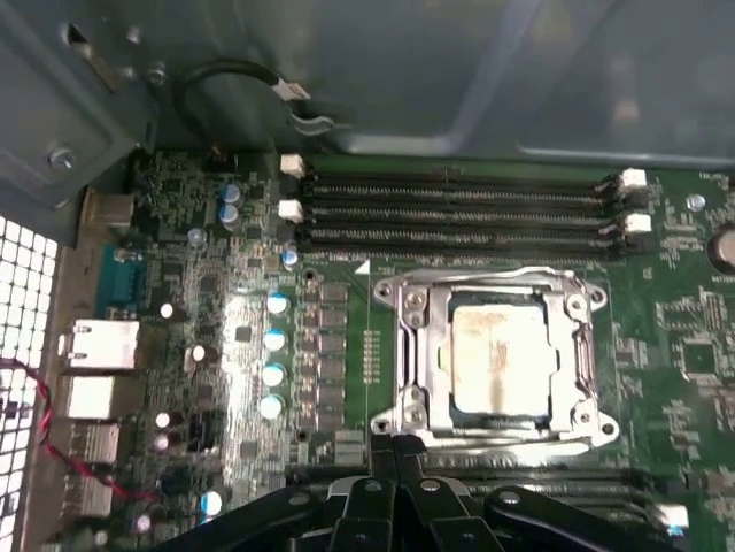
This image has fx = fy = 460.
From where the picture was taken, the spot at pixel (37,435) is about 14.7 centimetres away.
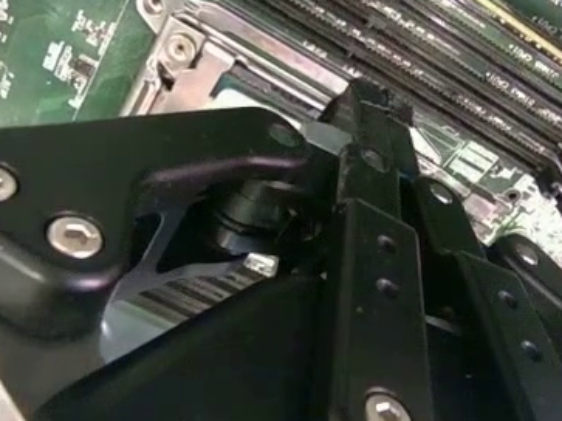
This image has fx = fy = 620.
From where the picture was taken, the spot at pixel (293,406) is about 6.9 centimetres away.
